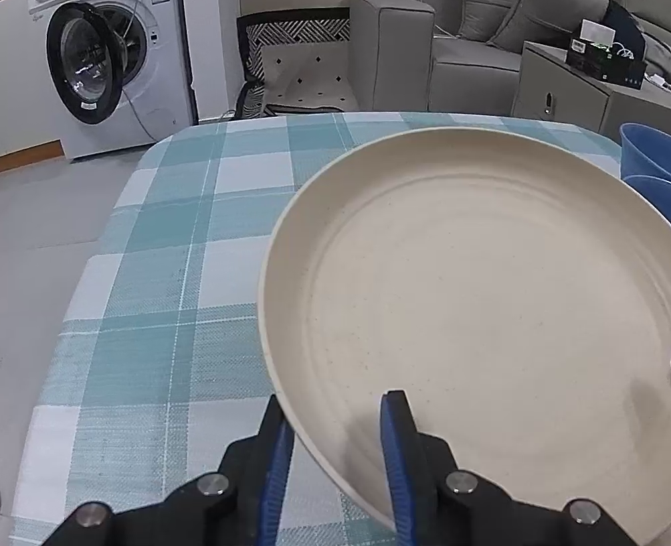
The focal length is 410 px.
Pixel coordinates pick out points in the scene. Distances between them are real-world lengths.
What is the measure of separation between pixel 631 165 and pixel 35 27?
180.7 cm

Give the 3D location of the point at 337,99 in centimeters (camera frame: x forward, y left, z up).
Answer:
(180.7, -0.9, 81.4)

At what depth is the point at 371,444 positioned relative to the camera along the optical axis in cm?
12.2

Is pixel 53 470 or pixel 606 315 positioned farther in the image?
pixel 53 470

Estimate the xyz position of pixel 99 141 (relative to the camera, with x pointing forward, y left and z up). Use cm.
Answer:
(143.1, 96.9, 55.4)

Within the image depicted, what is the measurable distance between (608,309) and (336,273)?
0.12 m

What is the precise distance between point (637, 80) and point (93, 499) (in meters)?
1.17

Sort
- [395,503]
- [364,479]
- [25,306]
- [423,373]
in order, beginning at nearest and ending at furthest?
[395,503] → [364,479] → [423,373] → [25,306]

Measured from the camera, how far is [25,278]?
0.96 meters

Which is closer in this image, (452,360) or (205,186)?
(452,360)

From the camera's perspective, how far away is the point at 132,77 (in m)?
1.28

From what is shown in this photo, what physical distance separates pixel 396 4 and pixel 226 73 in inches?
27.24

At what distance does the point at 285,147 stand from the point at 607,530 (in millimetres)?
451

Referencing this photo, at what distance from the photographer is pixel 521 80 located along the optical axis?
1.02 meters

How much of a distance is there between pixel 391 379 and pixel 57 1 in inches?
66.87

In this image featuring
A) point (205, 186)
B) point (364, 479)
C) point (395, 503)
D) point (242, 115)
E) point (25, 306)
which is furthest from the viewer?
point (242, 115)

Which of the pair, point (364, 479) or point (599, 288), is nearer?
point (364, 479)

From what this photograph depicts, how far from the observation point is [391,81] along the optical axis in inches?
48.35

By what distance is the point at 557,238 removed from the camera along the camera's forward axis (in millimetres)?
174

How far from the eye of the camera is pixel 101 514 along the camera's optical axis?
0.192 ft

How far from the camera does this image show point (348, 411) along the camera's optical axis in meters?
0.13

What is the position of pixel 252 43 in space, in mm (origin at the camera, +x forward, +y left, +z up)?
(1735, 398, 1113)

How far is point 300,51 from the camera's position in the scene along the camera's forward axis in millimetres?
1803
